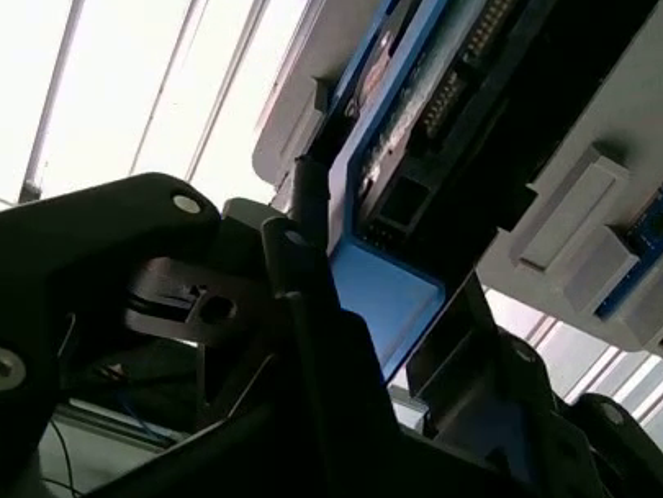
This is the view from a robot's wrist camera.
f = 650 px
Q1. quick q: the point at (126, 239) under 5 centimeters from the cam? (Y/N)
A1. N.

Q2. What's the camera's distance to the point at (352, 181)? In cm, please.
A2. 12.9 centimeters, roughly.

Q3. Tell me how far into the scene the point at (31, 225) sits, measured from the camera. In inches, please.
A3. The point at (31, 225) sits about 3.4 inches away.

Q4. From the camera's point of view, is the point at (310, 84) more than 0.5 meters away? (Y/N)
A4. N.

